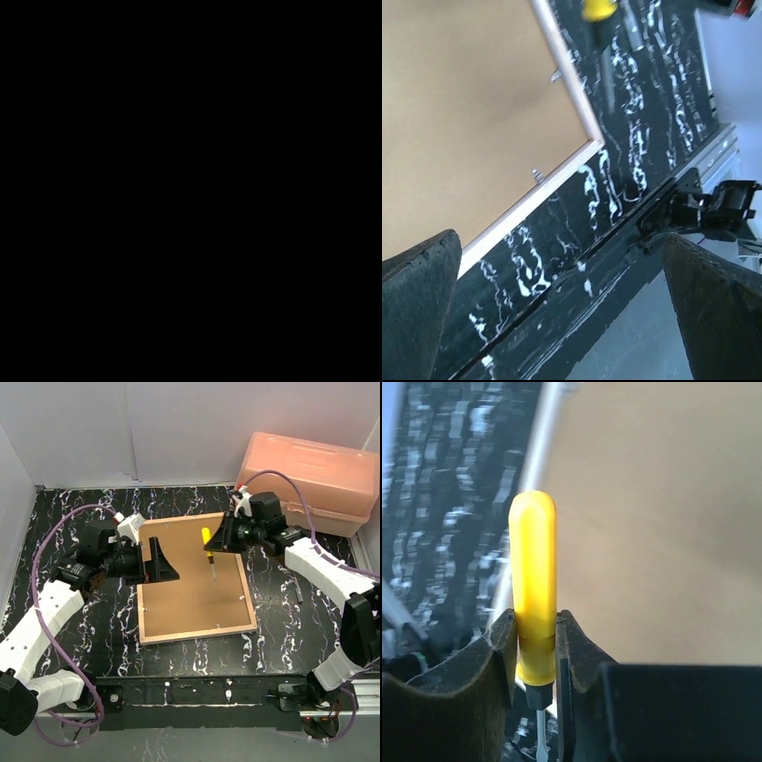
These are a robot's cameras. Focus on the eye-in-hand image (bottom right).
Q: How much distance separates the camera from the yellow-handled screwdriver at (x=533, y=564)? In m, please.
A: Estimated at 0.12 m.
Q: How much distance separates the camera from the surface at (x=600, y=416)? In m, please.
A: Estimated at 0.33 m.
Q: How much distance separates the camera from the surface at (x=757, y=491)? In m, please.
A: Estimated at 0.25 m.
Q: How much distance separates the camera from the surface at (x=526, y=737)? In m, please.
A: Estimated at 0.42 m.
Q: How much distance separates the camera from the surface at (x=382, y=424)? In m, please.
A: Estimated at 0.62 m.
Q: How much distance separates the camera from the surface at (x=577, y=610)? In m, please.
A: Estimated at 0.35 m.
